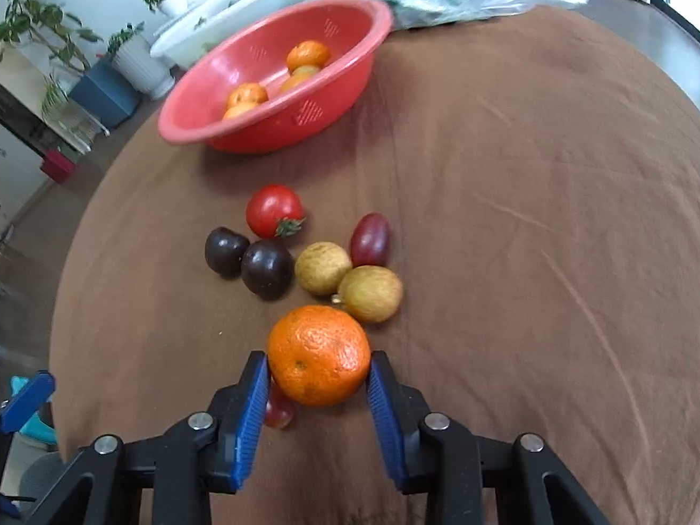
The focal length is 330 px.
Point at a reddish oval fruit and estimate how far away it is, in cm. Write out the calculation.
Position in the image: (370, 240)
Endpoints: (350, 240), (390, 240)
Size in pixels = 390 - 350 = 40 px
Physical size: about 1.8 cm
Depth = focal length * physical size / size in pixels = 330 * 1.8 / 40 = 14.8 cm
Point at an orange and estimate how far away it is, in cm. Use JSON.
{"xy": [319, 356], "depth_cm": 10.3}
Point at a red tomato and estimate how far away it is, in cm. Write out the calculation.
Position in the image: (275, 210)
Endpoints: (246, 221), (301, 203)
Size in pixels = sqrt((301 - 246)^2 + (221 - 203)^2) = 58 px
Physical size: about 3.1 cm
Depth = focal length * physical size / size in pixels = 330 * 3.1 / 58 = 17.6 cm
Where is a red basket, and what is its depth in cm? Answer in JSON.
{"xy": [316, 114], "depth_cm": 17.9}
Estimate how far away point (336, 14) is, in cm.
21.0
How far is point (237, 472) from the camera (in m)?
0.065
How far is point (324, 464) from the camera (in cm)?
12.4
